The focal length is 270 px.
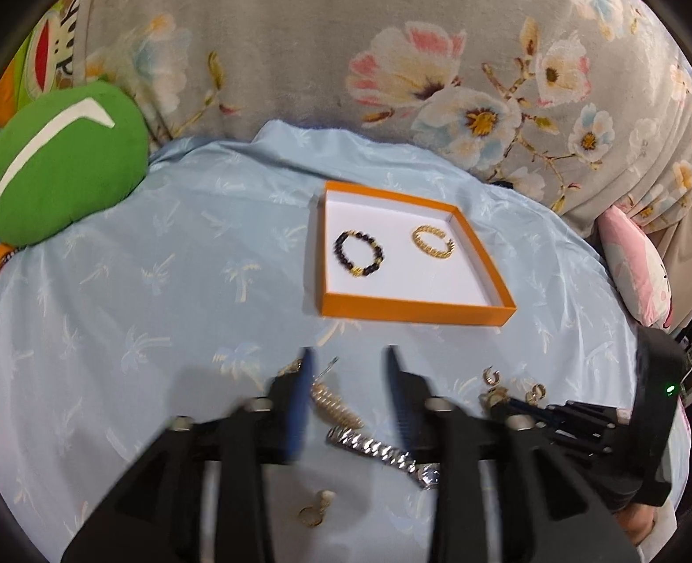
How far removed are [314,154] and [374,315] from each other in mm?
284

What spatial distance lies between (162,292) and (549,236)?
0.617m

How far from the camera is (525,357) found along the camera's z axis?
24.2cm

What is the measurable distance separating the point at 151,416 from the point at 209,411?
0.045 m

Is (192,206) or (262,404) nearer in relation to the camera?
(262,404)

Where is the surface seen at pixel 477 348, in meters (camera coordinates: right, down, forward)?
(0.130, 0.066, 0.241)

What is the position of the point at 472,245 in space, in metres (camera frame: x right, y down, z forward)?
(0.173, -0.050, 0.339)

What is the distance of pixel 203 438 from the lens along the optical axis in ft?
0.202

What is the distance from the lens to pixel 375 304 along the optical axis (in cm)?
22.3

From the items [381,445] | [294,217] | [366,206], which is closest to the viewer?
[381,445]

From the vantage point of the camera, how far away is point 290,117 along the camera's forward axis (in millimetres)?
399

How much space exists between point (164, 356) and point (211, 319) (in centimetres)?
5.1

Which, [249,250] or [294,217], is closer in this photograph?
[249,250]

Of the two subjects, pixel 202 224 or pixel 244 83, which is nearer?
pixel 202 224

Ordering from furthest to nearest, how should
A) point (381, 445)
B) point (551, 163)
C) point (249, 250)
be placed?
1. point (551, 163)
2. point (249, 250)
3. point (381, 445)

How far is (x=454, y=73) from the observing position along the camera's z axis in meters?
0.326

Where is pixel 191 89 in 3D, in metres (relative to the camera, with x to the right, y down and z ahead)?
(-0.259, -0.322, 0.313)

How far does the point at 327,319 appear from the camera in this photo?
23.0 cm

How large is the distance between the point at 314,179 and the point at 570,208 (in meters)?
0.642

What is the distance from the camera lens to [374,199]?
370 mm

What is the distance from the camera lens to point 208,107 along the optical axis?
352 mm

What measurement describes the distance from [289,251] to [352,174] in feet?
0.591

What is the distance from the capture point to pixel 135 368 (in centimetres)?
15.1
